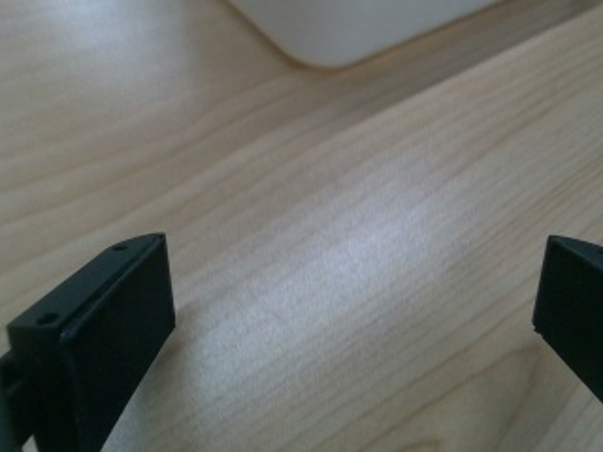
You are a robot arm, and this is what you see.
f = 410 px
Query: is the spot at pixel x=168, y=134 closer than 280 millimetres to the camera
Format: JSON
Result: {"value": true}
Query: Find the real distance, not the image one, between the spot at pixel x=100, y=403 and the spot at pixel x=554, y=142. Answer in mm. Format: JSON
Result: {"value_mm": 171}
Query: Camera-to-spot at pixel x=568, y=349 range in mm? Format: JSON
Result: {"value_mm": 81}
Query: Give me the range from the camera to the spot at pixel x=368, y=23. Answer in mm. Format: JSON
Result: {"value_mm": 144}
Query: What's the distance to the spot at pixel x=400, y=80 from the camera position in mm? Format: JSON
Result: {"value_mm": 169}
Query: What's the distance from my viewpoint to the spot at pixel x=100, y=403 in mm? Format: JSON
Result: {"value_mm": 66}
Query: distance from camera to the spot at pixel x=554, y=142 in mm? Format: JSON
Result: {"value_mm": 156}
